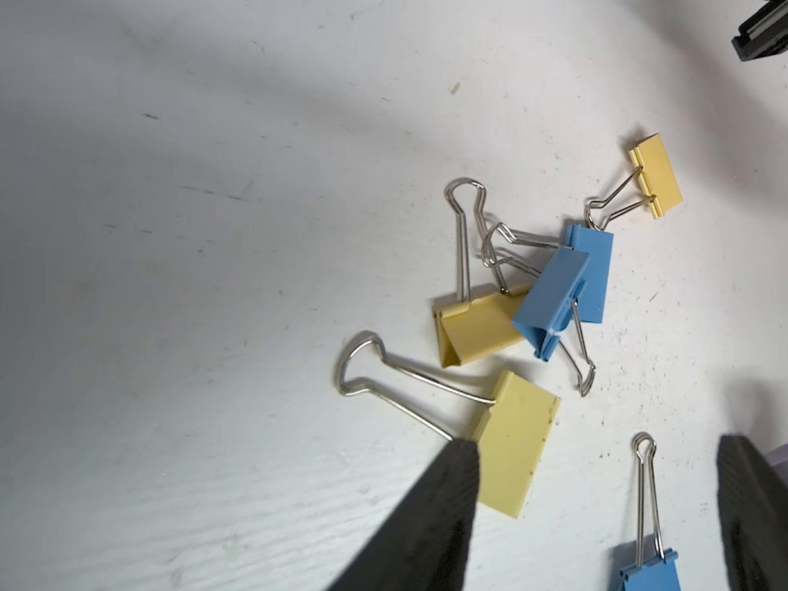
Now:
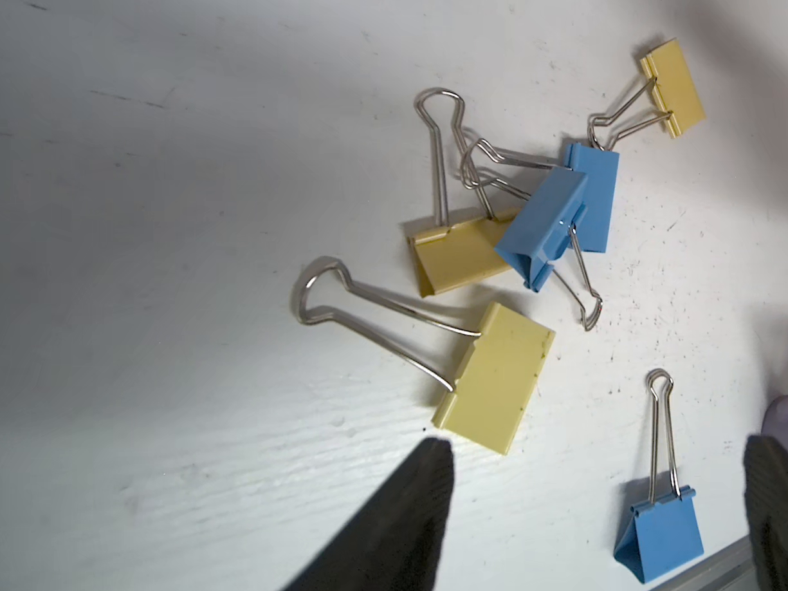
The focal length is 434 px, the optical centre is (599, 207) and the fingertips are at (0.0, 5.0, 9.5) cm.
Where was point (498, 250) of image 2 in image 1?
[515, 323]
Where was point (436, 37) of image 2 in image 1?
[464, 134]
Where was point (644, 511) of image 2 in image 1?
[633, 575]
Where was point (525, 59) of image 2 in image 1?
[535, 152]
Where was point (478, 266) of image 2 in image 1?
[496, 338]
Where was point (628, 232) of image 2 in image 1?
[616, 303]
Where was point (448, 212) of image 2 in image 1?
[470, 289]
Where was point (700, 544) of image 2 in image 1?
out of view
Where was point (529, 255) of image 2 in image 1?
[544, 328]
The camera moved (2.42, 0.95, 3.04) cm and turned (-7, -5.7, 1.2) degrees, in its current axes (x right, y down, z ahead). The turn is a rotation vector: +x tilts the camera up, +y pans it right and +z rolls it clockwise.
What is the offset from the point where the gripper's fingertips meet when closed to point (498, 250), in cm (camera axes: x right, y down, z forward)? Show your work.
Same point in image 1: (515, 323)
Lens distortion: small
With the camera's turn undone = (515, 323) rotated by (7, 5.7, -1.2) degrees = (562, 268)
Disparity in x = 562 - 498 = 64 px
Pixels from centre = 562 - 599 = -37 px
Depth = (focal length × move right - pixels from centre × move ahead) / disparity = (434 × 2.42 - (-37) × 3.04) / 64 = (1050.28 - (-112.48)) / 64 = 1162.76 / 64 = 18.2 cm
Right of the camera = (x - centre x) × depth / focal length = (498 - 599) × 18.2 / 434 = -4.2 cm
Down from the camera = (y - centre y) × depth / focal length = (250 - 207) × 18.2 / 434 = 1.8 cm
Offset = (right, down, depth) - fingertips = (-4.2, 1.8, 18.2) - (0.0, 5.0, 9.5) = (-4.2, -3.2, 8.7) cm
Between the fingers? no
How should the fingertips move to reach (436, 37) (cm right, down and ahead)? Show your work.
Same point in image 1: (464, 134)
Lens distortion: small
With the camera's turn undone = (464, 134) rotated by (7, 5.7, -1.2) degrees = (505, 83)
Disparity in x = 505 - 436 = 69 px
Pixels from centre = 505 - 599 = -94 px
Depth = (focal length × move right - pixels from centre × move ahead) / disparity = (434 × 2.42 - (-94) × 3.04) / 69 = (1050.28 - (-285.76)) / 69 = 1336.04 / 69 = 19.4 cm
Right of the camera ≈ -7.3 cm
Down from the camera ≈ -7.1 cm
Offset = (right, down, depth) - fingertips = (-7.3, -7.1, 19.4) - (0.0, 5.0, 9.5) = (-7.3, -12.1, 9.9) cm
Between the fingers? no
